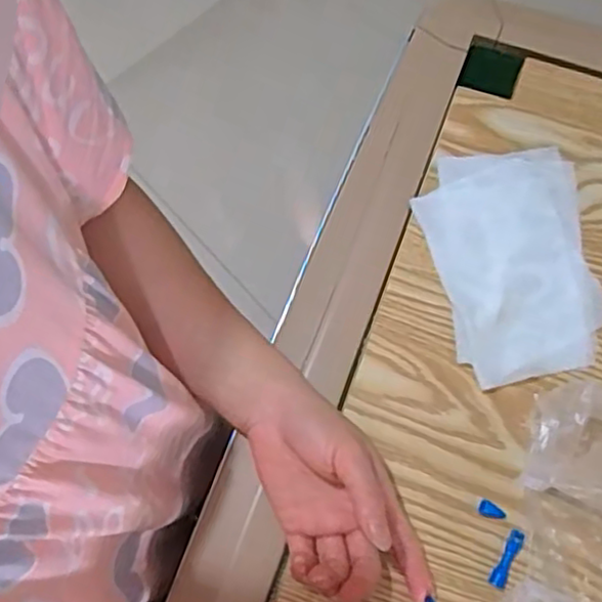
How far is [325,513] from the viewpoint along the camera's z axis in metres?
0.420

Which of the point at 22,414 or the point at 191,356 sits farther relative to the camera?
the point at 191,356

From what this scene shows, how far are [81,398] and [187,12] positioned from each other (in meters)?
1.530

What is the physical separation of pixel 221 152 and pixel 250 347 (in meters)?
1.374

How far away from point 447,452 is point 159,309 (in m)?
0.209

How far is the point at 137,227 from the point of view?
17.26 inches

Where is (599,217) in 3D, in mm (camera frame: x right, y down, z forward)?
(211, -59, 512)

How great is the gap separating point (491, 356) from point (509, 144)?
0.164 m

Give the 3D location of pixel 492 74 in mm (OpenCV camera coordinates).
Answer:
(149, -179, 565)

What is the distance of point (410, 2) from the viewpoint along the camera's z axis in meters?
1.699

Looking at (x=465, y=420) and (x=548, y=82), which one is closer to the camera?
(x=465, y=420)

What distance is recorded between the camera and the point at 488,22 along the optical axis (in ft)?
1.846

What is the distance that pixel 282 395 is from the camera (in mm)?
431

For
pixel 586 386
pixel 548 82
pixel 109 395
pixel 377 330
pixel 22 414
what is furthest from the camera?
pixel 548 82

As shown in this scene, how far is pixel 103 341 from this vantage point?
1.067 feet

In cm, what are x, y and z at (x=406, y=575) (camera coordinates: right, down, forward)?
(6.4, 16.9, 42.7)

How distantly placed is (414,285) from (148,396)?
0.212 meters

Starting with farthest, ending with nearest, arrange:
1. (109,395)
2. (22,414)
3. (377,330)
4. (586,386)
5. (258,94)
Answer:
(258,94)
(377,330)
(586,386)
(109,395)
(22,414)

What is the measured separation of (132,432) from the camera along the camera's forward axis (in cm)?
37.3

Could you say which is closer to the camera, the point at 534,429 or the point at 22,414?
the point at 22,414

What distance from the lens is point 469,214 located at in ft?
1.649

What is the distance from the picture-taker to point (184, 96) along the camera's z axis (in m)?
1.741

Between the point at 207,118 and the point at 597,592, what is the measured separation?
4.947 feet
